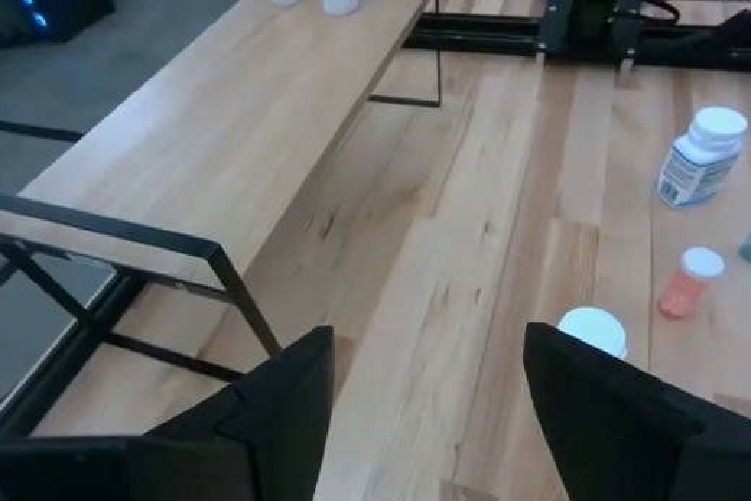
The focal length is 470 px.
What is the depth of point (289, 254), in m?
0.459
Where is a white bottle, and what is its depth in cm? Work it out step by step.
Pixel: (704, 156)
Edges: (674, 141), (727, 174)
Size in the image = sqrt((727 - 674)^2 + (174 - 141)^2) = 62 px
True size: about 5.4 cm
Distance from the camera = focal length * true size / size in the image = 470 * 5.4 / 62 = 40.9 cm
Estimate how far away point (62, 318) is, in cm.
159.0
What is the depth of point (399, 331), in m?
0.394
